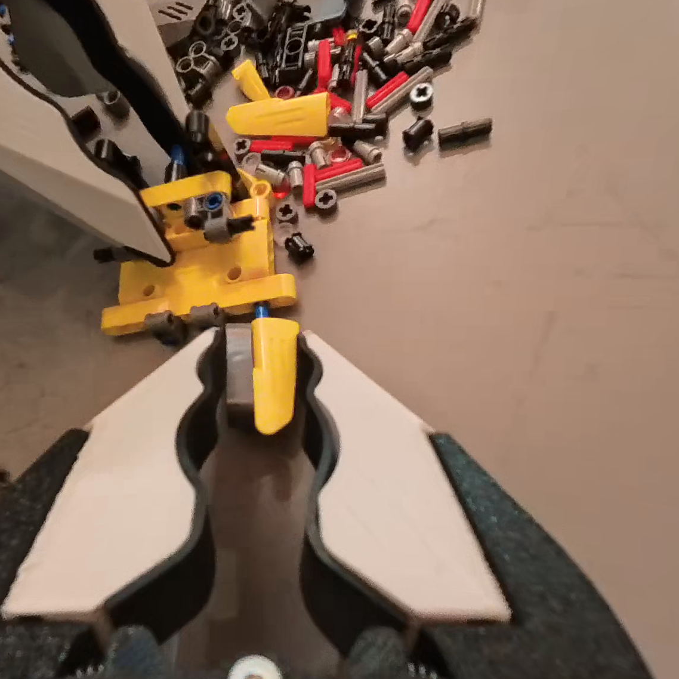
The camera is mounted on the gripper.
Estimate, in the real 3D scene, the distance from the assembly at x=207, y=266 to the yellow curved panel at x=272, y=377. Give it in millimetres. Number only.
49

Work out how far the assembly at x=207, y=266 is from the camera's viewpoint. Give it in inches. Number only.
6.4

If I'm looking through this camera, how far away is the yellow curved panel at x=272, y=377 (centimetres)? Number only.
14.0

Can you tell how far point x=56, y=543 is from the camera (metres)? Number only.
0.063

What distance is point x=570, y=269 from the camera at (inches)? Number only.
6.0

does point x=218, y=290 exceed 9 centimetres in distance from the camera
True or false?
True

